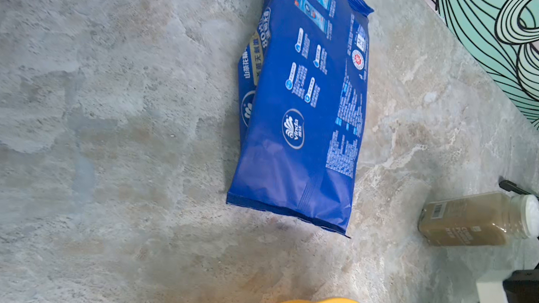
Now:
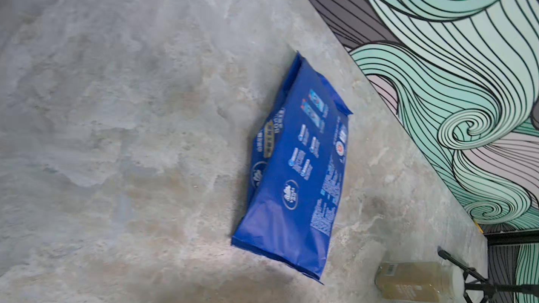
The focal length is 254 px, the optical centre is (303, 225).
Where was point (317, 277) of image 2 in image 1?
[342, 230]
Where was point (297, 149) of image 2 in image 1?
[295, 65]
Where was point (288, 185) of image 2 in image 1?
[289, 117]
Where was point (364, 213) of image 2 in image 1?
[399, 146]
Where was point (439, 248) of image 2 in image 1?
[501, 179]
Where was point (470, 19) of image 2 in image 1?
out of view
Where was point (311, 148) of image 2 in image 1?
[316, 61]
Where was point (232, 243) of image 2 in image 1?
[229, 200]
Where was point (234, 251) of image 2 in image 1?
[234, 210]
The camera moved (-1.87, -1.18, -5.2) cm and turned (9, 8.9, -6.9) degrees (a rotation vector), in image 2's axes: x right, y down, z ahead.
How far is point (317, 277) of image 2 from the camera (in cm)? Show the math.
Match in image 1: (342, 230)
Lens distortion: small
Corrected for the turn = (342, 230) rotated by (-9, -8.9, 6.9) degrees = (299, 272)
Parallax in x = 299 - 317 = -18 px
Pixels from centre = 299 - 303 = -4 px
Depth = (focal length × move right - pixels from centre × move ahead) / parallax = (254 × (-1.87) - (-4) × (-5.2)) / (-18) = (-474.98 - 20.8) / (-18) = -495.78 / (-18) = 27.5 cm
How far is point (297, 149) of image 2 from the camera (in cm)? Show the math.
Match in image 1: (295, 65)
Lens distortion: small, but non-square pixels can throw off triangulation
Estimated depth ≈ 25.4 cm
